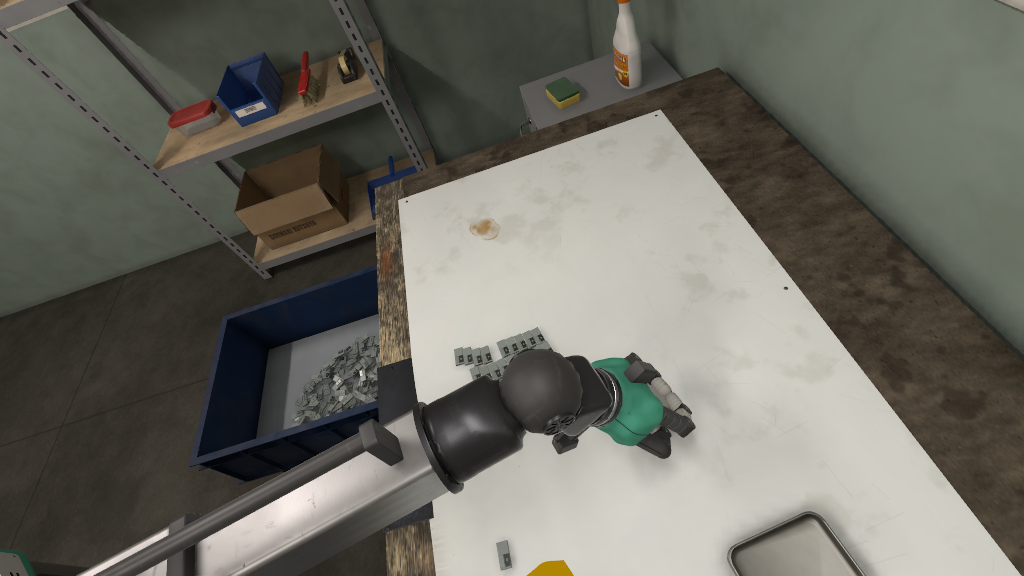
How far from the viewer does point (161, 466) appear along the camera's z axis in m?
1.67

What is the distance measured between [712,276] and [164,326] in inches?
92.76

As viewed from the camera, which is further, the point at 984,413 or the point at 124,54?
the point at 124,54

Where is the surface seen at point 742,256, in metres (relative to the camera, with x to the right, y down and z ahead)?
(0.354, -0.048, 0.717)

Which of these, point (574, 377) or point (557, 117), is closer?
point (574, 377)

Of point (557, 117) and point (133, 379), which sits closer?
point (557, 117)

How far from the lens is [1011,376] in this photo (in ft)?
1.76

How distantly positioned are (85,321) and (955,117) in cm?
315.3

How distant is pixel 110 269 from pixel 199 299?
670mm

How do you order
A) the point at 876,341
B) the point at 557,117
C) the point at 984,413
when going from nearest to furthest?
the point at 984,413 → the point at 876,341 → the point at 557,117

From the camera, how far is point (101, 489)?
1.68 meters

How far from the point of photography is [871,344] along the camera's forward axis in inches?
23.47

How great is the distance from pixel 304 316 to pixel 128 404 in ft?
4.30

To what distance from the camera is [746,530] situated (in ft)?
1.68

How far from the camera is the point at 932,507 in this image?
486mm

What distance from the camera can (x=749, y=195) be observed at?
0.78 m

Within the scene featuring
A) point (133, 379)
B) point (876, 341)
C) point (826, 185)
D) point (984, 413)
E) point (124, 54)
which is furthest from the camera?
point (133, 379)

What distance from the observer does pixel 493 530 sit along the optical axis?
0.58 metres

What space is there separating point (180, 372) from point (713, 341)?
2098 millimetres

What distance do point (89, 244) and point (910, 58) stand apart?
3049mm

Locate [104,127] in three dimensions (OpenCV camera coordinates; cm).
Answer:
(-130.2, -51.3, 149.2)

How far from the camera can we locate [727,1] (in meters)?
0.93

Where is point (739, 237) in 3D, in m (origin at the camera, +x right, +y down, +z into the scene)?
(0.360, -0.080, 0.738)
